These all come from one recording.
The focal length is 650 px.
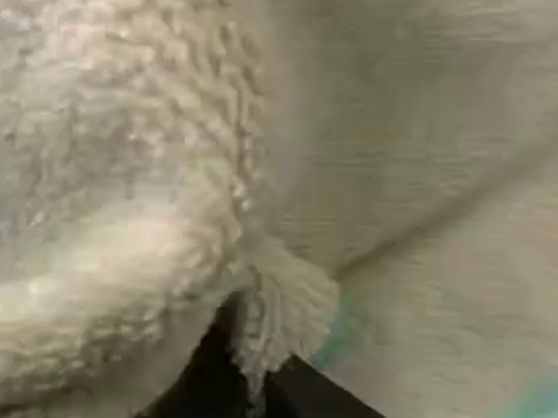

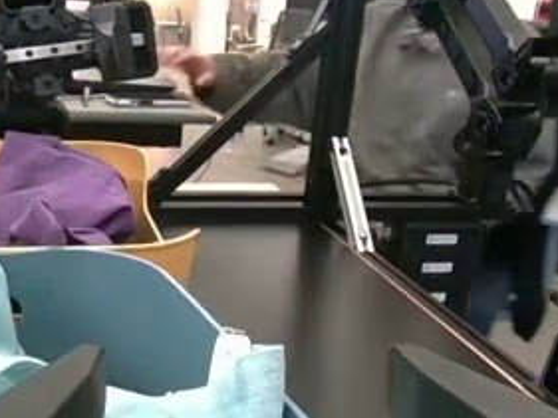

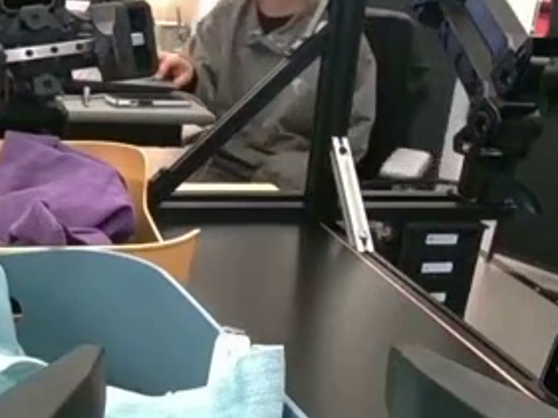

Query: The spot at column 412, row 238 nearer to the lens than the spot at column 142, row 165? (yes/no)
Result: no
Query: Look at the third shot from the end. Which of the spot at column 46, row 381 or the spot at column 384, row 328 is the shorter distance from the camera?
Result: the spot at column 46, row 381
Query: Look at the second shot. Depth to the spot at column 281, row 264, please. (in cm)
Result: 67.9 cm
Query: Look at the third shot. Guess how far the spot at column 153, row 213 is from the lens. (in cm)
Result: 77.8 cm
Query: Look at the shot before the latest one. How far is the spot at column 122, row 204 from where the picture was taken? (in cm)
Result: 42.9 cm
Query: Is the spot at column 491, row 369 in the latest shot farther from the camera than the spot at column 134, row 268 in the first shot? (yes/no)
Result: yes
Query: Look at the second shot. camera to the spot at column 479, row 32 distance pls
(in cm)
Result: 88.3 cm
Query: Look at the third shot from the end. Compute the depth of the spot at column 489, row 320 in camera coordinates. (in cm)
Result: 14.8 cm
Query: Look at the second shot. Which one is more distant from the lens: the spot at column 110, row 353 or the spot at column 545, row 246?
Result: the spot at column 545, row 246
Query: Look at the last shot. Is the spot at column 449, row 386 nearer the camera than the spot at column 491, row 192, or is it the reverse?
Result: the spot at column 449, row 386
